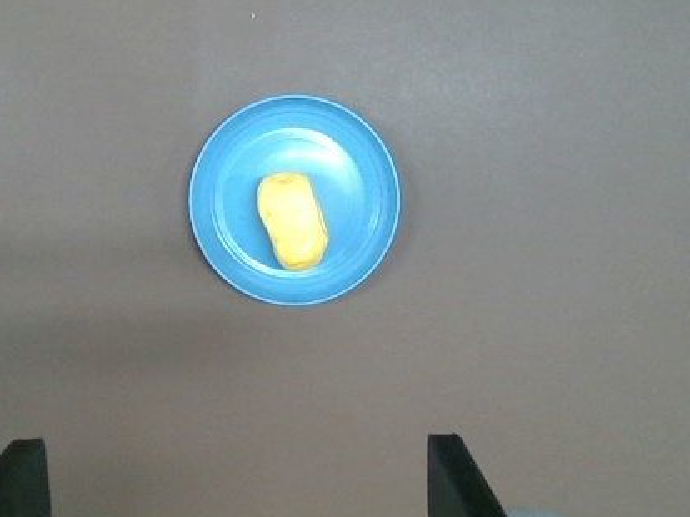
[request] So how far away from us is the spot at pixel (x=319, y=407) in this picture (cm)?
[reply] Around 65.6 centimeters
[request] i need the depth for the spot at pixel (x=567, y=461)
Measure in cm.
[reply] Around 68.4 centimeters
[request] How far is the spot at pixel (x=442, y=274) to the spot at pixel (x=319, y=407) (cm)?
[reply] Around 18.0 centimeters
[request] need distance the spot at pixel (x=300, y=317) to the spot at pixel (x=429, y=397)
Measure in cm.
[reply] Around 15.1 centimeters
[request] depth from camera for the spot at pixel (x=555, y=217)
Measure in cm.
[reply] Around 64.3 centimeters
